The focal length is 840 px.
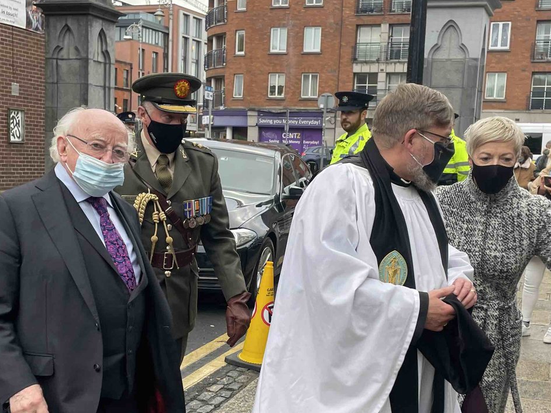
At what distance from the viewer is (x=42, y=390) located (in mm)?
2546

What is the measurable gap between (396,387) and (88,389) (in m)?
0.96

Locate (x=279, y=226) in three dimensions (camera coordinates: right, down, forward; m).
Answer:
(0.05, 0.23, 9.38)

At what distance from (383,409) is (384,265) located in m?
0.45

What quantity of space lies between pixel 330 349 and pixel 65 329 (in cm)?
82

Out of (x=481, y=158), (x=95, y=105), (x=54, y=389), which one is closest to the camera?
(x=54, y=389)

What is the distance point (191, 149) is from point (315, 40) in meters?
49.4

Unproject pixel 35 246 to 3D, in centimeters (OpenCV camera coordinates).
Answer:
(-75, 12, 259)

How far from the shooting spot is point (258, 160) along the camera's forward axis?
408 inches

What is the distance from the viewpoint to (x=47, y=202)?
2674mm

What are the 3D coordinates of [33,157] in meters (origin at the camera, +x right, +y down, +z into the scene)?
(-5.57, -1.12, 19.26)

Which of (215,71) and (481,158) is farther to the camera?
(215,71)

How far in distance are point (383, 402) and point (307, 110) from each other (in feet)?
163

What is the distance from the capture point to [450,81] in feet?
31.9

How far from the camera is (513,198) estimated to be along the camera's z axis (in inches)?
141

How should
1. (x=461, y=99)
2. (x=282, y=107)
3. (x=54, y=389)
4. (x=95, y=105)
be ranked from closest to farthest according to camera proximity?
(x=54, y=389) → (x=461, y=99) → (x=95, y=105) → (x=282, y=107)

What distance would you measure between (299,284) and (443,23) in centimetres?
768

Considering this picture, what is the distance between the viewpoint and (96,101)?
12020 millimetres

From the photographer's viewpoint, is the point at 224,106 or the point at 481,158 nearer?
the point at 481,158

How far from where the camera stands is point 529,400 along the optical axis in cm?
572

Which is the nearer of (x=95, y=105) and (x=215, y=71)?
(x=95, y=105)

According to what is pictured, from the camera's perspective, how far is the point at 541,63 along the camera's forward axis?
4642 centimetres

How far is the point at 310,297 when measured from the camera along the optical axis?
255 cm
